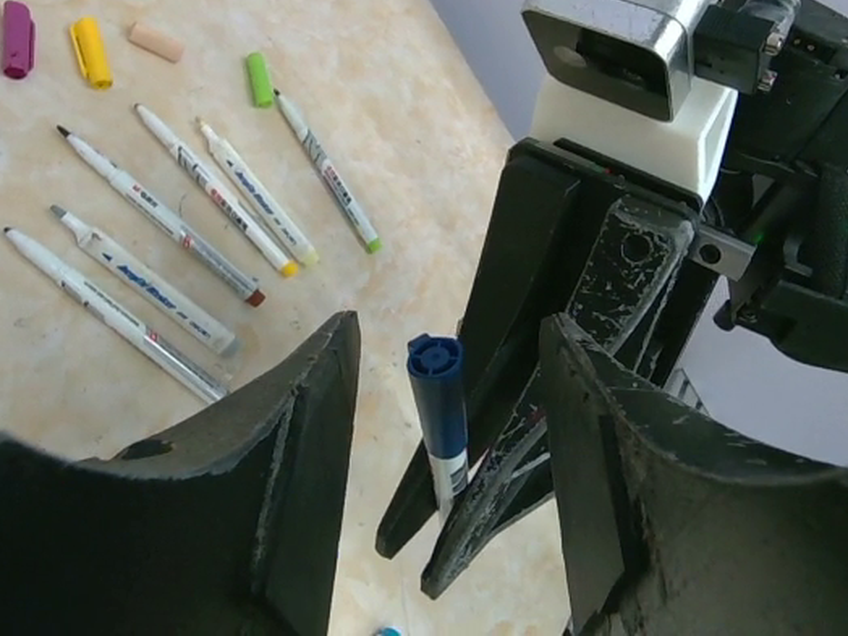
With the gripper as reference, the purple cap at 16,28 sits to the left.
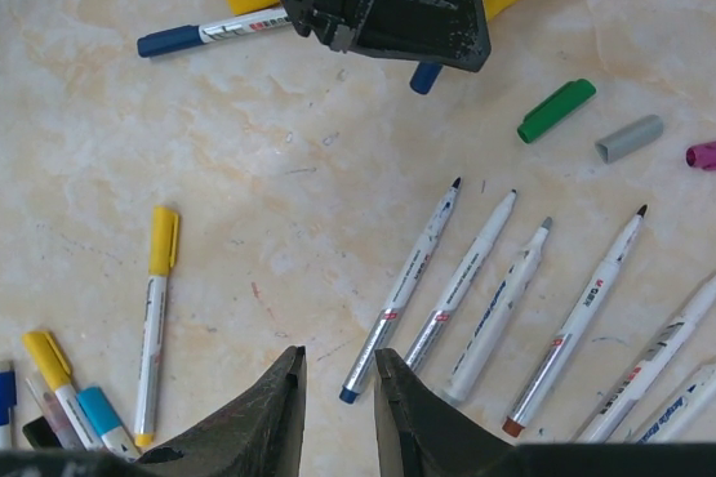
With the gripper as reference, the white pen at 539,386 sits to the right.
